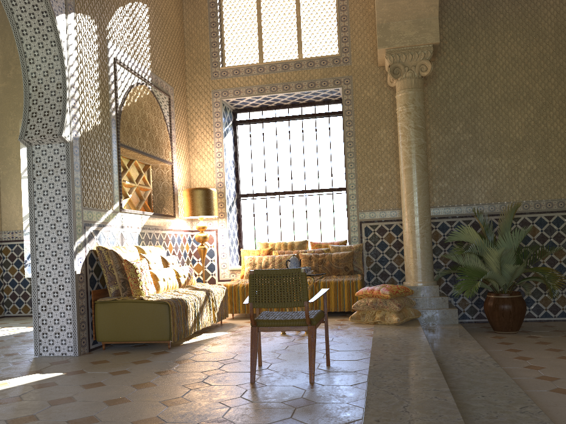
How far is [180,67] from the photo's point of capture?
12626mm

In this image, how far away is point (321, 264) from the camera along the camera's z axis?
37.0ft

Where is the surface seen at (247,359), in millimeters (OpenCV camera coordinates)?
(-467, 1919, 6923)

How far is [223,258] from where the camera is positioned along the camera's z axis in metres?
12.5

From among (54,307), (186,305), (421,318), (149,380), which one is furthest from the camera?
(421,318)

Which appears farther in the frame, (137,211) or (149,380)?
(137,211)

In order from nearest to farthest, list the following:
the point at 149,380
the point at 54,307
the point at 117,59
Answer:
the point at 149,380, the point at 54,307, the point at 117,59

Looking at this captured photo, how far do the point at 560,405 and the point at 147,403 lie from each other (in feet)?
14.0

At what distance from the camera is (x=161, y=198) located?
11.4 meters

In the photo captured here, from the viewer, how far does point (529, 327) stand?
34.5ft

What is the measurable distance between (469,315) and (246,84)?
719cm

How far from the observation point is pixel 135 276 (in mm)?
8140

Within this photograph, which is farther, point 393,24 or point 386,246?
point 386,246

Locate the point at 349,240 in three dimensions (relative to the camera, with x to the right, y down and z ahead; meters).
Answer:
(1.49, 0.65, 12.00)

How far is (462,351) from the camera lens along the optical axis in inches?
303

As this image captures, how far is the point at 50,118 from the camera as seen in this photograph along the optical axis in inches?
309

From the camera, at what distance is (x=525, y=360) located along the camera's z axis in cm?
773

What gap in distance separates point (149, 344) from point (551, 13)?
10.4 meters

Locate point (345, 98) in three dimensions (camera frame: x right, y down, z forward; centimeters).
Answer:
(139, -254, 1221)

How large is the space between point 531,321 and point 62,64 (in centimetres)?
1006

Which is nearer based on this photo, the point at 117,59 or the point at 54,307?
the point at 54,307

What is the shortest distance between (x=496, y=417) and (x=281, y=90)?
923 cm

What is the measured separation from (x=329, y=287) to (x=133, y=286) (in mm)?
4141
